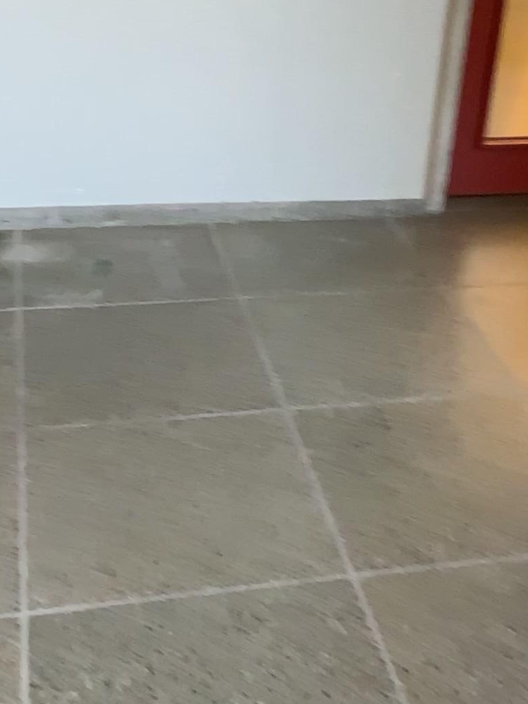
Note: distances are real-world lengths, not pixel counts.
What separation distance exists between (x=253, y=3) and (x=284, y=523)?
197 cm

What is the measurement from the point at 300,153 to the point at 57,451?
173 cm

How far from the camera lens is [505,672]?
2.13 m

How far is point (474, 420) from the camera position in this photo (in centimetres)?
292

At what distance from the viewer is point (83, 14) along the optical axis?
3.61 m

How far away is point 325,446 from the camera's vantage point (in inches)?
110

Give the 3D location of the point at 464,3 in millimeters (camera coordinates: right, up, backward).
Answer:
(713, 1240, -3839)

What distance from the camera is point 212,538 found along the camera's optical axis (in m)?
2.45

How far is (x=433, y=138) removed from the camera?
403cm

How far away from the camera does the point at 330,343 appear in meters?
3.26

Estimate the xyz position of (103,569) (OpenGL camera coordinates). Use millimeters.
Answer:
(-337, -460, -2342)

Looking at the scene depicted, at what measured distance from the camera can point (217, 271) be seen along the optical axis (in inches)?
144

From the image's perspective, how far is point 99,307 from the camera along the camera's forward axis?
3411 mm

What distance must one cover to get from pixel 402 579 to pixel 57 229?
6.71ft

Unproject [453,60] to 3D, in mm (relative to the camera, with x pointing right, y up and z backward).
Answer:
(689, 1058, -3916)
